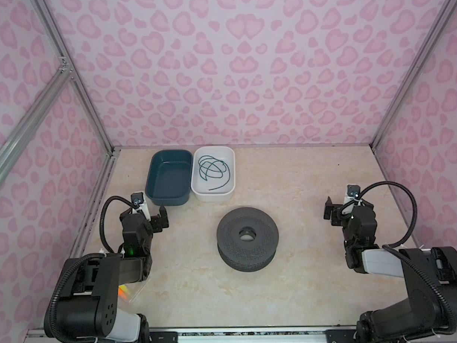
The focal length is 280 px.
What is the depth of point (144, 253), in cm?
73.0
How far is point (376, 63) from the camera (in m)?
0.981
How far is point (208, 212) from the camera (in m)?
1.022
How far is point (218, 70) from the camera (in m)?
0.999
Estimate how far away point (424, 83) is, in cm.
96.1
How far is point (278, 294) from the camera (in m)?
0.843
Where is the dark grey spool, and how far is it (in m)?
(247, 237), 0.948 m
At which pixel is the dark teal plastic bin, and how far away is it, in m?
(171, 174), 1.141 m
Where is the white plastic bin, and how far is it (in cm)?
(213, 171), 109.5 cm
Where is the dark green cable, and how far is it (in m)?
(209, 166), 1.150 m
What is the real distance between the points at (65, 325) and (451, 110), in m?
1.117
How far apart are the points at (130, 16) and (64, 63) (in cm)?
27.5
